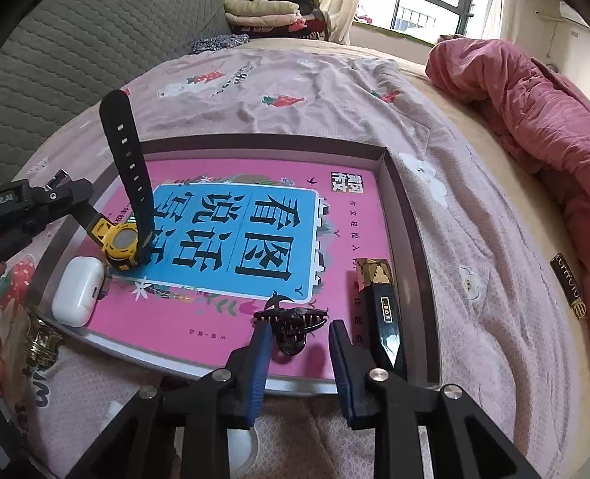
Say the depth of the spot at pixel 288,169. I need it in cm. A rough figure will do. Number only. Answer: 25
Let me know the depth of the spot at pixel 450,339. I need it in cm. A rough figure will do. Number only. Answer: 13
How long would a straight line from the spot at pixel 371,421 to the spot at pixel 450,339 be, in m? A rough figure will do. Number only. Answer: 0.12
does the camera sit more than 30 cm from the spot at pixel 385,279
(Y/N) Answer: N
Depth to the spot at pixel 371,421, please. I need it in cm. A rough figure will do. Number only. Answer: 5
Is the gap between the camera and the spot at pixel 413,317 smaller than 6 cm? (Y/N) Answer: N
